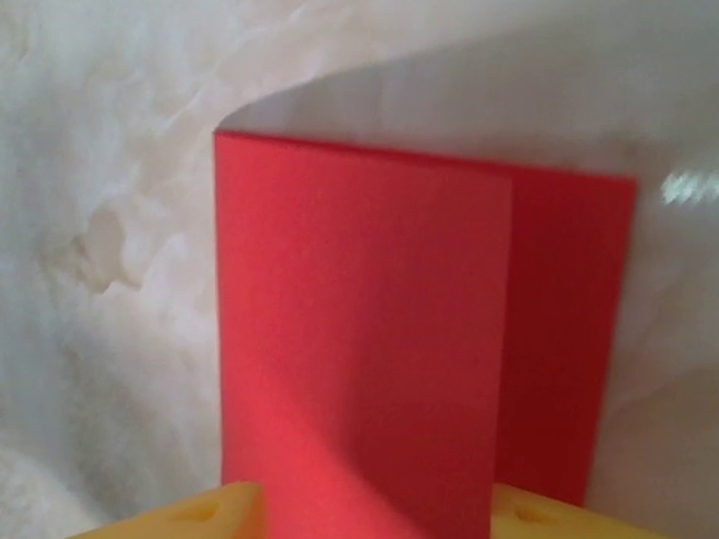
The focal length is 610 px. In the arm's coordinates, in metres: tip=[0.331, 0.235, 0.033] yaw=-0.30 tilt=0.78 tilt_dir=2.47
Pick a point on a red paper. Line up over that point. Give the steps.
Red paper: pixel (416, 305)
Spot straight below the gripper: (403, 489)
Error right in the image ≈ 0.003 m
Error up in the image ≈ 0.032 m
Image right, in the arm's axes = (cos(yaw), sin(yaw)) = (cos(-0.30), sin(-0.30)) = (0.955, -0.296)
Image up, in the arm's axes = (-sin(yaw), cos(yaw)) = (0.296, 0.955)
Move = error right · image right + error up · image up = 0.003 · (0.955, -0.296) + 0.032 · (0.296, 0.955) = (0.012, 0.030) m
New position = tip + move = (0.331, 0.235) + (0.012, 0.030) = (0.343, 0.265) m
Length of the move = √(0.012² + 0.030²) = 0.032 m
Lined up already (within 0.02 m)? 0.032 ≥ 0.02, so no
